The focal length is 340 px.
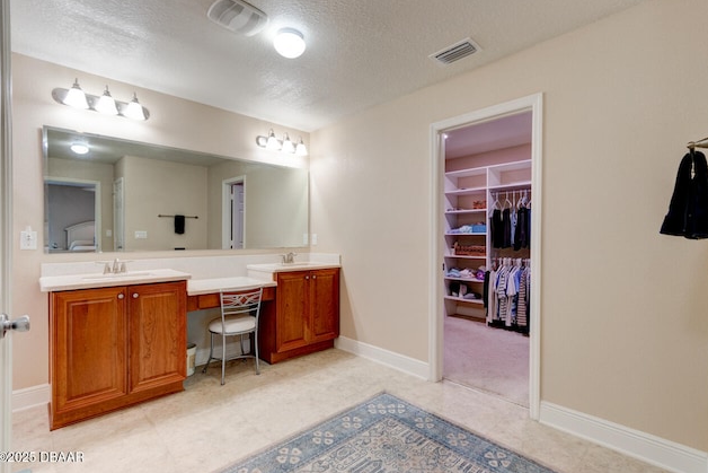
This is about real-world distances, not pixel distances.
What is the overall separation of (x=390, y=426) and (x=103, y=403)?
1.88m

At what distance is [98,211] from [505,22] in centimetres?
314

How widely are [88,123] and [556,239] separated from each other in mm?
3453

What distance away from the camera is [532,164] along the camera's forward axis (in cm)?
227

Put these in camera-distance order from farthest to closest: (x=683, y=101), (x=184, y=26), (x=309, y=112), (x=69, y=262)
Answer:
1. (x=309, y=112)
2. (x=69, y=262)
3. (x=184, y=26)
4. (x=683, y=101)

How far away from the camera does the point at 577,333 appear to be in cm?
208

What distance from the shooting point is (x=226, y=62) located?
2459mm

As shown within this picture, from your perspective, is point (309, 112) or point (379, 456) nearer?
point (379, 456)

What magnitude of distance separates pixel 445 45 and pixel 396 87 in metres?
0.69

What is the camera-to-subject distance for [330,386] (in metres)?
2.72

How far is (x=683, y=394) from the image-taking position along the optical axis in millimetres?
1733

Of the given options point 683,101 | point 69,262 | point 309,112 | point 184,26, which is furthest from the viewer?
point 309,112

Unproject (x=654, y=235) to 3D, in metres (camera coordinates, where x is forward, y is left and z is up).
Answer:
(1.81, -1.60, 0.01)

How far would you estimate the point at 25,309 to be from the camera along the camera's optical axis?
2.37 metres

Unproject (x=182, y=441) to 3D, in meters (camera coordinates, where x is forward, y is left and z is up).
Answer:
(1.99, 1.00, -1.19)

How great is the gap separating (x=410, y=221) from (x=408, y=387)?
1364mm

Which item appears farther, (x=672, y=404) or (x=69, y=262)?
(x=69, y=262)

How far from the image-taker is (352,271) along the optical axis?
11.7 ft

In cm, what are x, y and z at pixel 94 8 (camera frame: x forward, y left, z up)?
(189, 143, 125)

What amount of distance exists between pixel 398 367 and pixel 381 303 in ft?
1.94

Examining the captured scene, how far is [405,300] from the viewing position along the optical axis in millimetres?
3070

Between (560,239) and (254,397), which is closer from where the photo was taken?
(560,239)

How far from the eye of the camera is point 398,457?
1.85 meters
